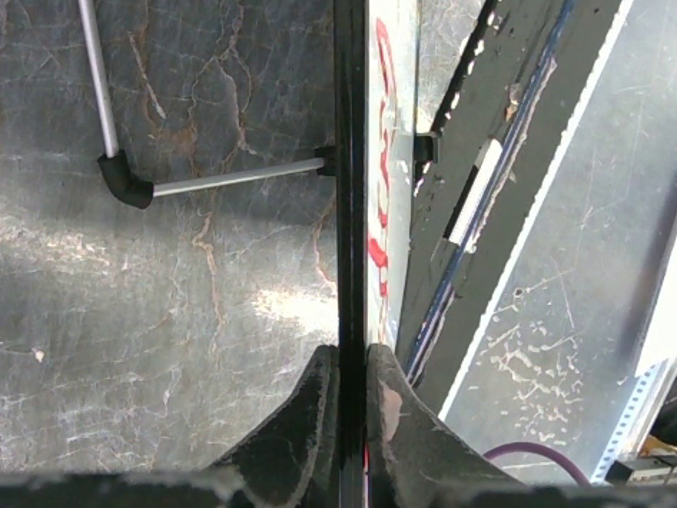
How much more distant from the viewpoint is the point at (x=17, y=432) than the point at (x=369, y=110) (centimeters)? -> The gap is 14.9 centimetres.
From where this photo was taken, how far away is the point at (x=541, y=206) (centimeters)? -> Roughly 44.3 centimetres.
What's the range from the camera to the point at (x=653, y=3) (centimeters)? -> Maybe 45.1 centimetres.
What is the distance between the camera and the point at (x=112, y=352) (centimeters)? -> Estimated at 27.2 centimetres.
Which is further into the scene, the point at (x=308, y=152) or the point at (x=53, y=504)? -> The point at (x=308, y=152) sits farther back.
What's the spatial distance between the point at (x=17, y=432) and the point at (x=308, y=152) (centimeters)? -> I get 17.6 centimetres.
